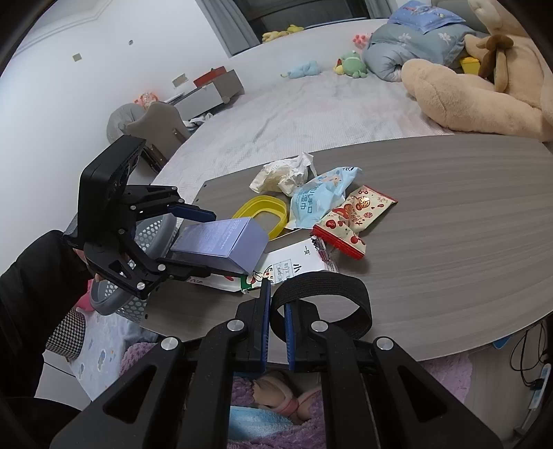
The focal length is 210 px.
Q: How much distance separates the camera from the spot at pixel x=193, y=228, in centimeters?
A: It's about 24.4 cm away.
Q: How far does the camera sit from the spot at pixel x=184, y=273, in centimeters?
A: Roughly 18.3 cm from the viewpoint.
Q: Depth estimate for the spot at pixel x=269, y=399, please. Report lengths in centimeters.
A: I'd say 46.2 cm.
